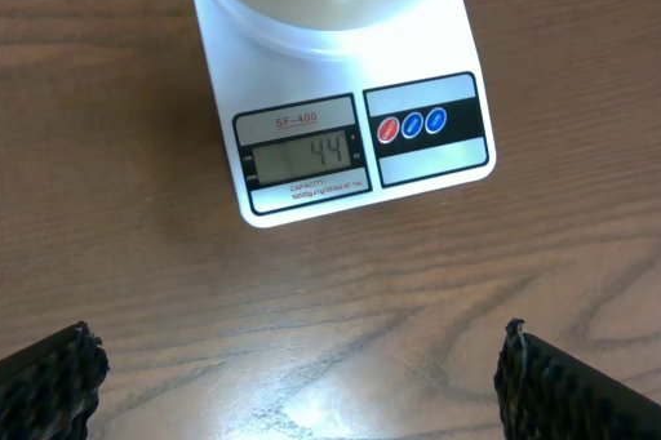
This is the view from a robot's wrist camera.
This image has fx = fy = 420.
What does the display near <296, 158> measure across, in centimeters?
1.9 cm
In terms of depth, which comes first from the camera: the display near <296, 158> or the bowl near <314, 7>?
(A) the display (B) the bowl
(B)
Measure the straight-line distance from the scale near <354, 112> to the display near <296, 158>.
(A) 0.8 cm (B) 1.4 cm (C) 2.4 cm (D) 4.1 cm
(D)
So how far away from us is the scale near <354, 112> in this picture?
(A) 36.4 cm (B) 23.0 cm (C) 9.1 cm (D) 14.5 cm
(B)
Need the display near <296, 158>'s length.
(A) 1.2 cm (B) 0.6 cm (C) 2.5 cm (D) 5.1 cm
(D)
